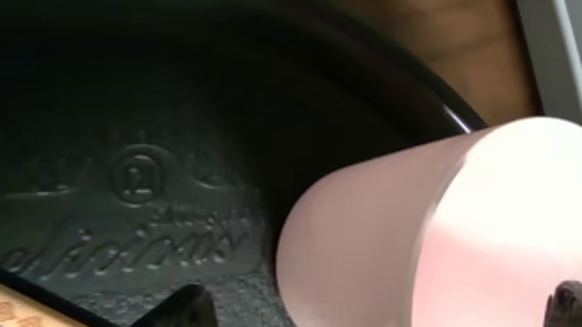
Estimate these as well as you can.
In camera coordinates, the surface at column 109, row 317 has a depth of 6in.
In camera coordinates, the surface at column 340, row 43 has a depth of 7in.
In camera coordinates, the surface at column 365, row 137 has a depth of 8in.
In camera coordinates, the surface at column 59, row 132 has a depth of 6in.
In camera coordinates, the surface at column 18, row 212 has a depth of 6in.
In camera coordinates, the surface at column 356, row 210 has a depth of 5in.
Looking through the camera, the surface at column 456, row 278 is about 6in away.
